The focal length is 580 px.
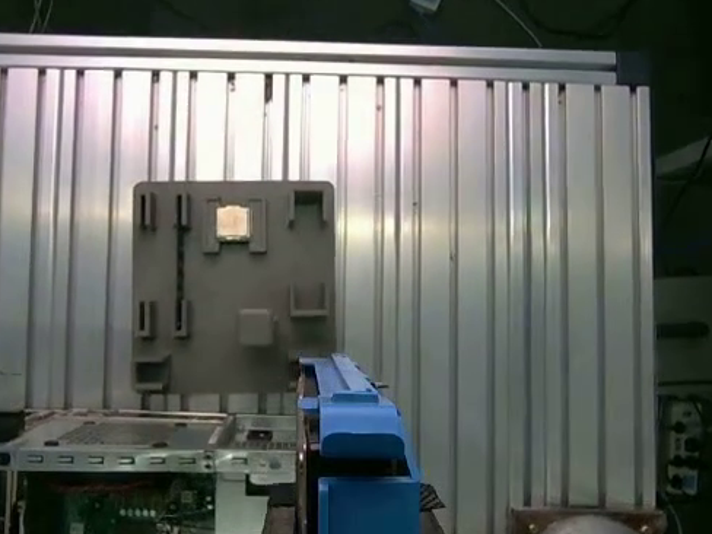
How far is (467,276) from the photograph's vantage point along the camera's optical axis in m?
0.623

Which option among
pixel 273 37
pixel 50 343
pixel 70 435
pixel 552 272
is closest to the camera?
pixel 70 435

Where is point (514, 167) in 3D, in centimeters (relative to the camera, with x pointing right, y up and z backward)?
(16.9, 10.7, -64.0)

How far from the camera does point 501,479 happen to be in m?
0.607

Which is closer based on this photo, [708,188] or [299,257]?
[299,257]

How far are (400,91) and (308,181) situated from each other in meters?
0.142

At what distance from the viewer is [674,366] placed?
3.617 ft

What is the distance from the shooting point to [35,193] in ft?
1.906

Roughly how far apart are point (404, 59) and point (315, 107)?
0.361 ft

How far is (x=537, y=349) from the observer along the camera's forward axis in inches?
24.56

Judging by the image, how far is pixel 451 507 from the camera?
59.9 centimetres

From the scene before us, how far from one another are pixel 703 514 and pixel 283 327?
140.9 cm

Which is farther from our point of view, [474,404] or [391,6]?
[391,6]

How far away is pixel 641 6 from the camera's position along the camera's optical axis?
157.9cm

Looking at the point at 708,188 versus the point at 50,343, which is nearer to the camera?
the point at 50,343

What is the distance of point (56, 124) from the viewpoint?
590 mm

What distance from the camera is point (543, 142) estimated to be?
0.647 m

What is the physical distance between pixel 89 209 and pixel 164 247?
90 millimetres

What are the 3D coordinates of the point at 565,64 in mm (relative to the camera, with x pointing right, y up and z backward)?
(227, 220, -653)

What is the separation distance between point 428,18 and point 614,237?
3.486 ft

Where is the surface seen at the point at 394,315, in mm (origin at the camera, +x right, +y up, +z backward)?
(40, -52, -611)

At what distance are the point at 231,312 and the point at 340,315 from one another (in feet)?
0.372

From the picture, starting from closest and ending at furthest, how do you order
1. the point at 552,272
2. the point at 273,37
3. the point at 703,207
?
the point at 552,272 → the point at 273,37 → the point at 703,207
